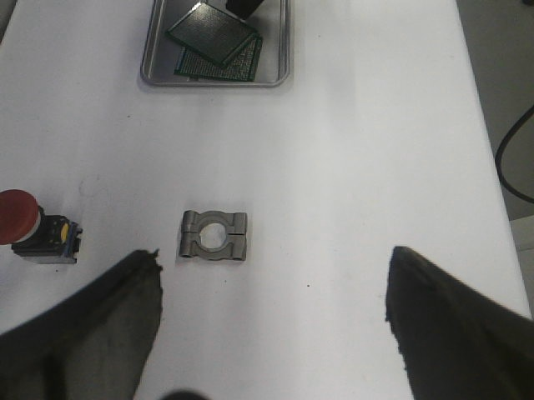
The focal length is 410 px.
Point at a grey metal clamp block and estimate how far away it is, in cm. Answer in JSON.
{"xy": [214, 236], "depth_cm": 33.8}
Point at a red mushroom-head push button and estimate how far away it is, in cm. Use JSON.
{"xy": [33, 229], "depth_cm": 28.2}
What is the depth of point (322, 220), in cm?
34.5
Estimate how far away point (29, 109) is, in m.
0.40
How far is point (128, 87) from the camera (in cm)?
40.9
